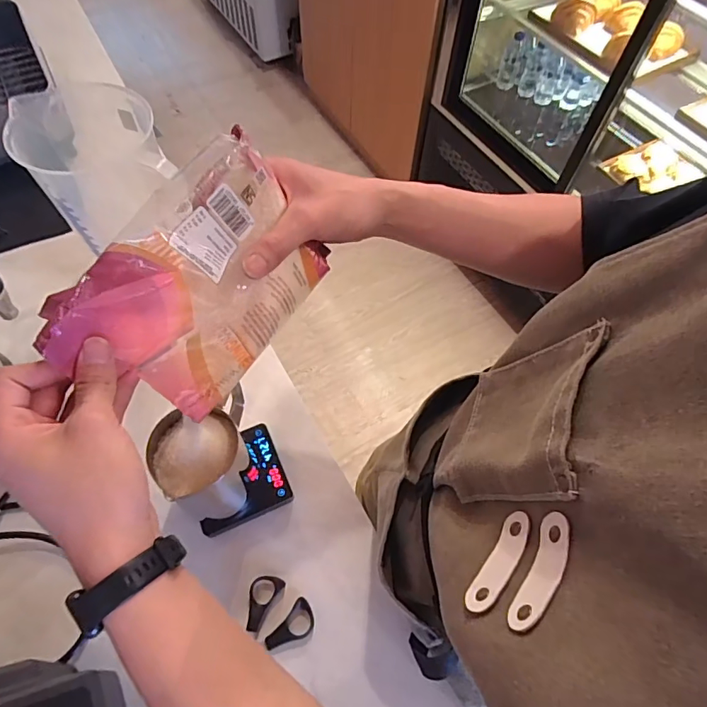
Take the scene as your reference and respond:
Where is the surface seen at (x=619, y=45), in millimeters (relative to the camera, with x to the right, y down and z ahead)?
(630, -729, 1118)

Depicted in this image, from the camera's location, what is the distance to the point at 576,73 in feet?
4.714

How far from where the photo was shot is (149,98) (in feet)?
7.284

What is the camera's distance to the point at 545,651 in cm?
21.3

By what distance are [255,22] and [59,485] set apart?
2757 mm

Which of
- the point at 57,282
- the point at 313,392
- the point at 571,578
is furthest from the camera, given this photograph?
the point at 313,392

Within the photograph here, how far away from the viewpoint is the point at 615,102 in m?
1.091

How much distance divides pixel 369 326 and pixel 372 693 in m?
1.319

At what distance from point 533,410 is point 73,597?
0.287 m

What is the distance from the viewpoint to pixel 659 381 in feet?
0.746

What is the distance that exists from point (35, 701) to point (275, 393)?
0.345m

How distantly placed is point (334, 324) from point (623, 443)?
59.82 inches

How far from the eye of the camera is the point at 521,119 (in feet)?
5.297

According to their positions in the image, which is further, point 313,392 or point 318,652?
point 313,392

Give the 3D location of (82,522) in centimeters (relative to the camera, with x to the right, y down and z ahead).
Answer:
(-14.4, 9.0, 25.1)

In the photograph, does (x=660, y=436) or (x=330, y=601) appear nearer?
(x=660, y=436)

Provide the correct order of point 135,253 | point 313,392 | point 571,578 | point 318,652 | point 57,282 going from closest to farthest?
point 571,578 < point 135,253 < point 318,652 < point 57,282 < point 313,392

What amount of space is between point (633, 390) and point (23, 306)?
28.09 inches

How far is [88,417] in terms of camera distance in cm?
27.3

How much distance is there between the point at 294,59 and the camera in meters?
2.376

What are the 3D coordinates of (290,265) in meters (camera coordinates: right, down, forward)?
(-0.051, -0.072, 0.385)

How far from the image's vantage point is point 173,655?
0.243 m

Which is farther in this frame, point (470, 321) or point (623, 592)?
point (470, 321)
